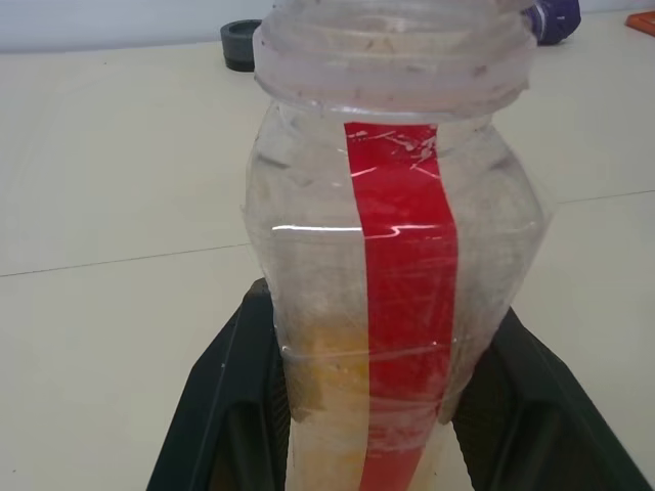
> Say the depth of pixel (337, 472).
About 76 millimeters.
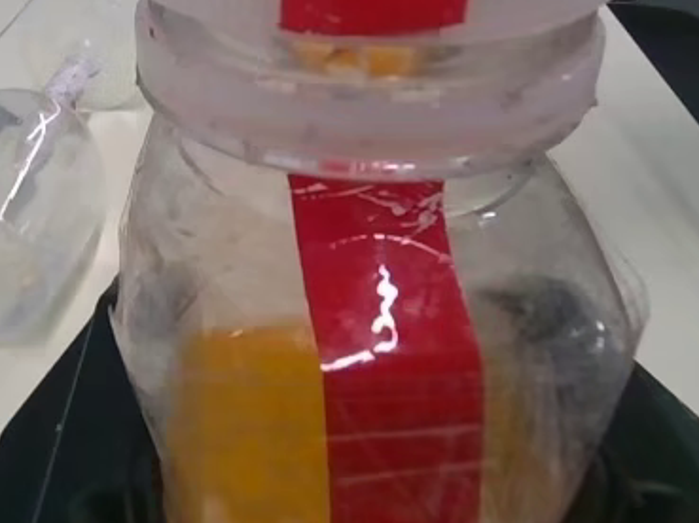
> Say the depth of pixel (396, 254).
About 60 millimeters.
